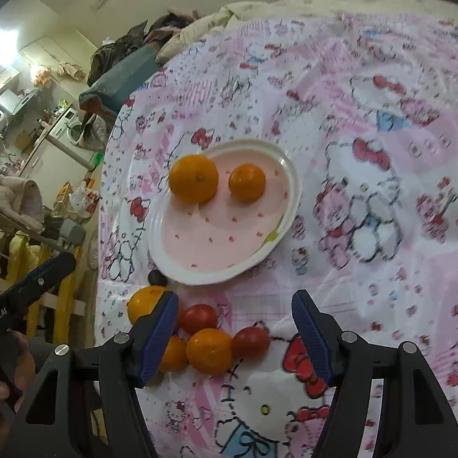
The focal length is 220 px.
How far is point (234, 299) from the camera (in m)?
0.209
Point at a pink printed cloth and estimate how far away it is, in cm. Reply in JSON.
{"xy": [401, 121], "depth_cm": 17.9}
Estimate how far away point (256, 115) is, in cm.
29.9
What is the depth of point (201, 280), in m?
0.203
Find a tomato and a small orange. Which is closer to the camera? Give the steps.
Tomato: pixel (250, 341), depth ≈ 16.6 cm
Small orange: pixel (246, 181), depth ≈ 23.2 cm
Depths: 16.6 < 23.2
Closer: tomato
